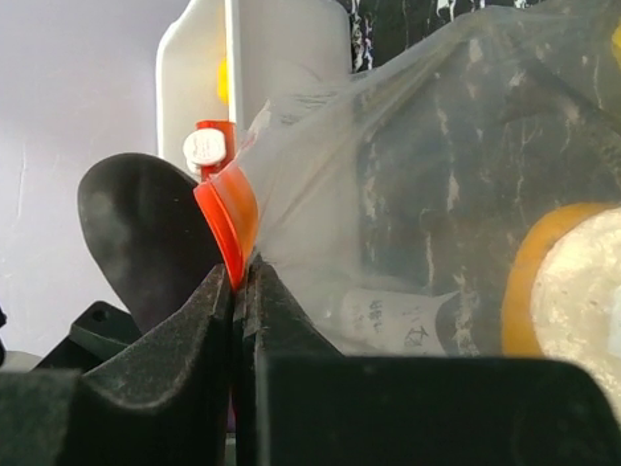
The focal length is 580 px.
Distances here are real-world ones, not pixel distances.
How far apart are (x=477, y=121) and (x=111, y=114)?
0.564 meters

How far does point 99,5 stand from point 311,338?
796 millimetres

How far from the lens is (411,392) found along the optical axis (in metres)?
0.034

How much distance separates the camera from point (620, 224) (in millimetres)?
227

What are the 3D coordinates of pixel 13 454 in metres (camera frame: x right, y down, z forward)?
(-0.017, 0.013, 0.032)

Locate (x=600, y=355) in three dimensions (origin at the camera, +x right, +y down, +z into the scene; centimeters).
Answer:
(10.8, 4.6, 22.4)

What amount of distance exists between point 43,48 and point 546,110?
64.9cm

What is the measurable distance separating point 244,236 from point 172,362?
2.09 inches

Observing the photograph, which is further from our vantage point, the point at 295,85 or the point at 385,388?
the point at 295,85

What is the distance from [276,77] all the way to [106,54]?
14.10 inches

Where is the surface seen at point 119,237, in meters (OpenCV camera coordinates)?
(-0.057, 0.001, 0.168)

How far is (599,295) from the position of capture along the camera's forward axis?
0.746 ft

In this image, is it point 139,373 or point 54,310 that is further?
point 54,310

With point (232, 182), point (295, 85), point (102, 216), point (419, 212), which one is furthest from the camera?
point (295, 85)

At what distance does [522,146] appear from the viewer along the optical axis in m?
0.338

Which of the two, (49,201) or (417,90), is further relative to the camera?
(49,201)

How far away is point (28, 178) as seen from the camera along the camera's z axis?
0.716 metres

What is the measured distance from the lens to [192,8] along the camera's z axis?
61.8 cm

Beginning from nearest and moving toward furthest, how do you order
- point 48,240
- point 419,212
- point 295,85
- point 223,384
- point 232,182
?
point 223,384 → point 232,182 → point 419,212 → point 295,85 → point 48,240

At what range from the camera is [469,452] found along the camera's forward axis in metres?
0.032

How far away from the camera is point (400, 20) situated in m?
0.519

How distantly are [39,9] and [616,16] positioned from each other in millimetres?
686

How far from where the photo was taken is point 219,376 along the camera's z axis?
0.348 feet
